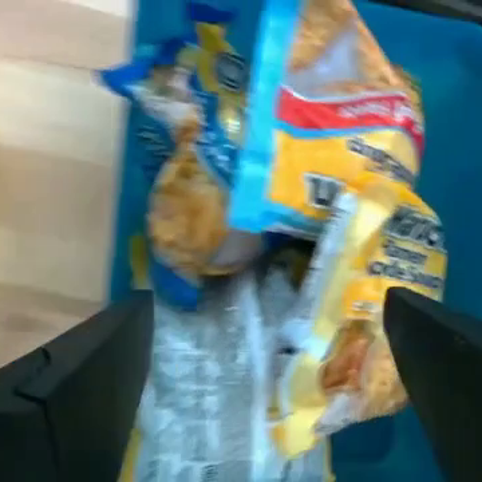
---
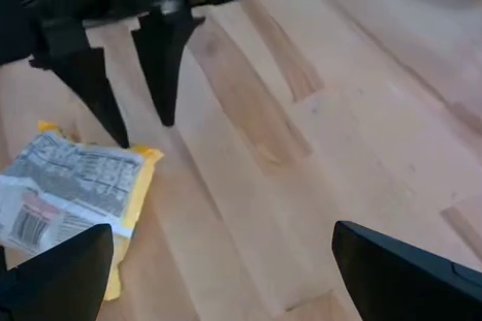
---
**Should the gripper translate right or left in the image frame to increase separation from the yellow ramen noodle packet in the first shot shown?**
left

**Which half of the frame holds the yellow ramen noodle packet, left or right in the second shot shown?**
left

